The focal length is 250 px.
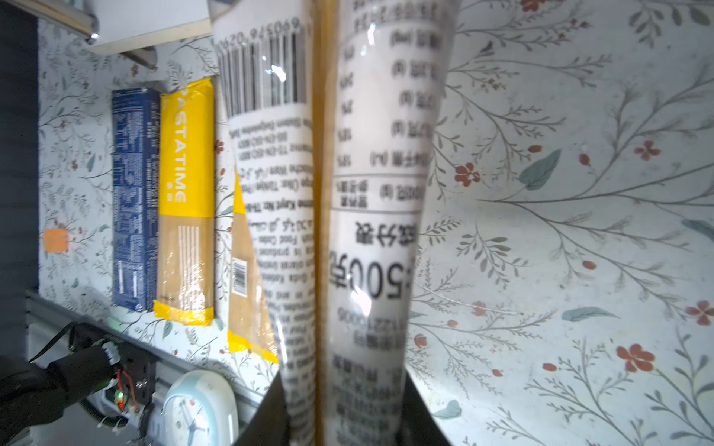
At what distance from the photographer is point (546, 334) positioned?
19.1 cm

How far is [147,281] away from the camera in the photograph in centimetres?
32.6

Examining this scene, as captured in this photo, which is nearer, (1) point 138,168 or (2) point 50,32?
(1) point 138,168

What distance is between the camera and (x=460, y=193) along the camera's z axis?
0.210 metres

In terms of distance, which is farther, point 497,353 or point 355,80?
point 497,353

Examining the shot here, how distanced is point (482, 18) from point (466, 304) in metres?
0.219

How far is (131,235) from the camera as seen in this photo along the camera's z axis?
320 mm

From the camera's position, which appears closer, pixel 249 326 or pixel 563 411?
pixel 563 411

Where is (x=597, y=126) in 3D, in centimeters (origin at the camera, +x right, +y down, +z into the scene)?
(17.9, -6.0, 17.6)

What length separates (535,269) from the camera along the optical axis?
0.192 m

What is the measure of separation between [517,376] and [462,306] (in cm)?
6.2

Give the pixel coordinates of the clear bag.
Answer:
(367, 193)

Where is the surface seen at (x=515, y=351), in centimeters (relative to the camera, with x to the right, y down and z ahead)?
(13.7, 10.0, 19.9)

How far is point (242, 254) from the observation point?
0.263 m

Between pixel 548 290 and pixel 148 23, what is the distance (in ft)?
1.402

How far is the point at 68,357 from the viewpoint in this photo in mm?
349

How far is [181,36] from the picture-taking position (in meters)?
0.248

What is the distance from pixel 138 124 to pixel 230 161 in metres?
0.128
